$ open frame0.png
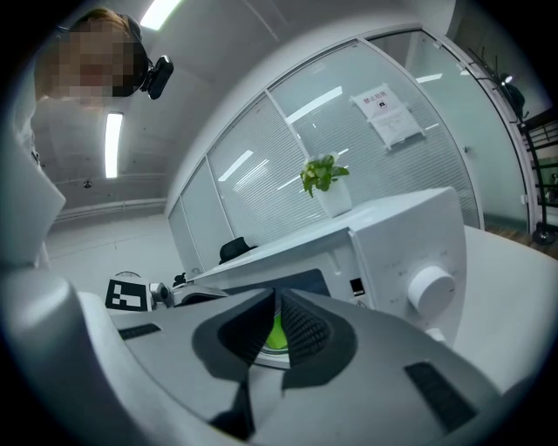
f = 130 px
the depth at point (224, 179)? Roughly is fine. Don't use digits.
one hundred thirty-nine centimetres
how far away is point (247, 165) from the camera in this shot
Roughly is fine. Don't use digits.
one hundred twenty-one centimetres
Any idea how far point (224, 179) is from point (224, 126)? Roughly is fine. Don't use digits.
sixty-six centimetres
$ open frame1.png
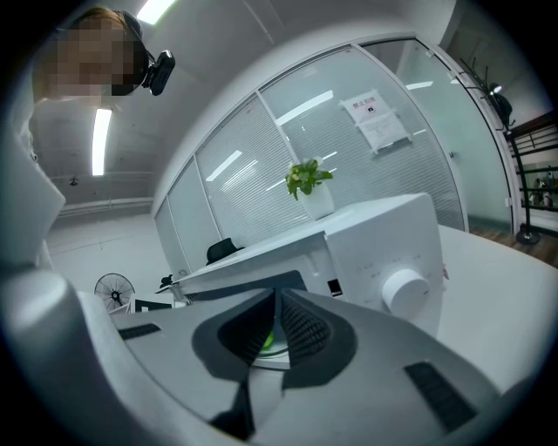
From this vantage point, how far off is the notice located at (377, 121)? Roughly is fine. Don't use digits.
sixty-seven centimetres
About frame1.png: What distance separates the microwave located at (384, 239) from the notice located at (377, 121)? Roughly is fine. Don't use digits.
one hundred thirteen centimetres
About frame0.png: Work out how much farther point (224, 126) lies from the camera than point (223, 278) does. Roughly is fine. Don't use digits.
one hundred seven centimetres
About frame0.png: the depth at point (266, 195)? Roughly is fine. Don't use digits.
one hundred sixteen centimetres
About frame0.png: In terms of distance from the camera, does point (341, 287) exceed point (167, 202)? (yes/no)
no
